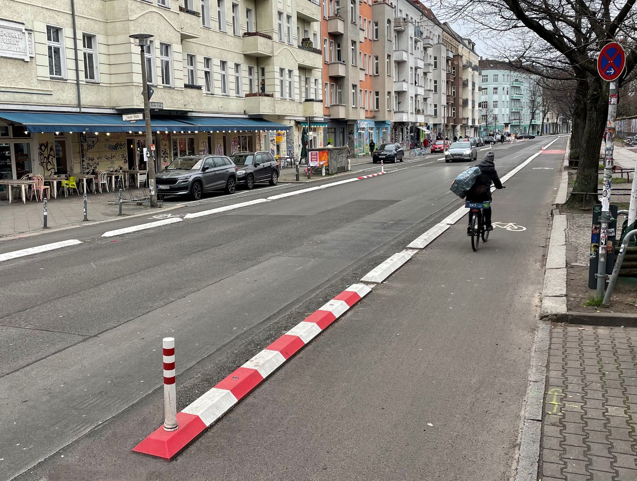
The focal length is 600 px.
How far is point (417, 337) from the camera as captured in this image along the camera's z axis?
650cm

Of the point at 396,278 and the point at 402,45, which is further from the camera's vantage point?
the point at 402,45

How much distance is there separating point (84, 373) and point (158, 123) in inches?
920

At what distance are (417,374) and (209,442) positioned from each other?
2.07 meters

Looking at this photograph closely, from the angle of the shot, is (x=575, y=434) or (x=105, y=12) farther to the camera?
(x=105, y=12)

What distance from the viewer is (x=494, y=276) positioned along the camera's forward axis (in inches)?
366

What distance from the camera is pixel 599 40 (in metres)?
10.2

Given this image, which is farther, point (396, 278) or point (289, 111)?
point (289, 111)

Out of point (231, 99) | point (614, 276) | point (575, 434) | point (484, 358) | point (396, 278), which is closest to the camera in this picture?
point (575, 434)

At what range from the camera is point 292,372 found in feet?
18.4

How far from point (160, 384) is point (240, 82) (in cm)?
3464

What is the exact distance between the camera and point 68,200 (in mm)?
22609

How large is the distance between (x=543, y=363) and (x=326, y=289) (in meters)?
3.60

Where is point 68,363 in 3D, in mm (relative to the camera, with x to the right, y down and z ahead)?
(-2436, 1200, 5855)

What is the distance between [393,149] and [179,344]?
142ft

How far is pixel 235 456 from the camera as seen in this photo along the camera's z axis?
161 inches

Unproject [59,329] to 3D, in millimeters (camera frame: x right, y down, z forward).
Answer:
(-2995, 1031, 6934)

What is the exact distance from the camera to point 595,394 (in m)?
4.90

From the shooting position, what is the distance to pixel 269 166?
28469 mm

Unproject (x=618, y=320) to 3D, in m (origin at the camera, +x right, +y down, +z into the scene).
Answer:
(3.35, 0.89, 6.69)

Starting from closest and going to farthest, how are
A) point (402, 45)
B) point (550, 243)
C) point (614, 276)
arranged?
1. point (614, 276)
2. point (550, 243)
3. point (402, 45)

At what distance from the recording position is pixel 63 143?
25.2 meters

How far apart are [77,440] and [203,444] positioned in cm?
93
